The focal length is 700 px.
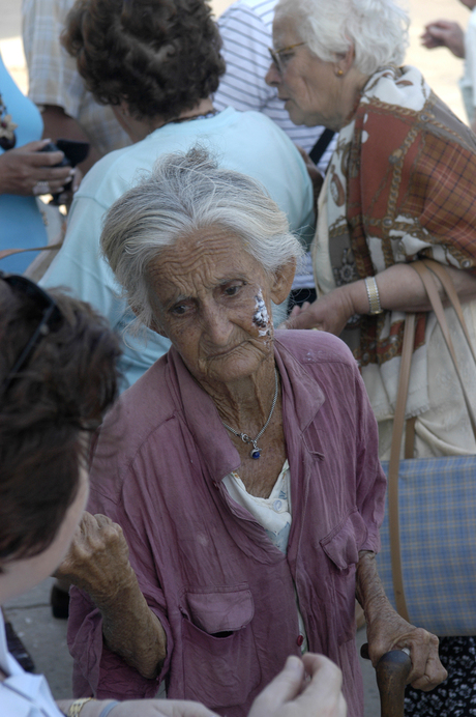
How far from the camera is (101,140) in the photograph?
3.39 m

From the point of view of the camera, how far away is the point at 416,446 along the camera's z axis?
8.11 ft

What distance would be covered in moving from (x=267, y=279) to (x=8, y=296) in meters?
1.05

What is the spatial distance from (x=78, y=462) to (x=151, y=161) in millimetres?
1496

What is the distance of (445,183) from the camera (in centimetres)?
223

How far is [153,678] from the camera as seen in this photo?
1.75 meters

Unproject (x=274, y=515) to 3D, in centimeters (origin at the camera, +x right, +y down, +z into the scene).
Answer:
(9, 40, 180)

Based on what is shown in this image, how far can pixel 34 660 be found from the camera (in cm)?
304

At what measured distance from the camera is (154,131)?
2426 mm

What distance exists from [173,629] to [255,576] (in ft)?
0.77

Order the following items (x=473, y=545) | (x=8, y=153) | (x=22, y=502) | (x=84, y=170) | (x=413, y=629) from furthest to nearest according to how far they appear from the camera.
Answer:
1. (x=84, y=170)
2. (x=8, y=153)
3. (x=473, y=545)
4. (x=413, y=629)
5. (x=22, y=502)

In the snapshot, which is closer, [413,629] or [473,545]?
[413,629]

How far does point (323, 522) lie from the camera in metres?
1.82

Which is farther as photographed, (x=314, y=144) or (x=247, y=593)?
(x=314, y=144)

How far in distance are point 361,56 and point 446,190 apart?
2.04ft

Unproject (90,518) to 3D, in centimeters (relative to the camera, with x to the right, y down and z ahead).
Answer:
(-31, 33, 146)

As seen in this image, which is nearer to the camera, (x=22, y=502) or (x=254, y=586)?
(x=22, y=502)

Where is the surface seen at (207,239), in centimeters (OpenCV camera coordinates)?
(-8, -29, 173)

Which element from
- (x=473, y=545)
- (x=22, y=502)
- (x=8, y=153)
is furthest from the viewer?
(x=8, y=153)

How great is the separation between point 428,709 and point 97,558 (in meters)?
1.37

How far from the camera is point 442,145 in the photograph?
224 cm

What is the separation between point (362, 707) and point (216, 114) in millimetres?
1979

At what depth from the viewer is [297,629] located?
1.81 meters
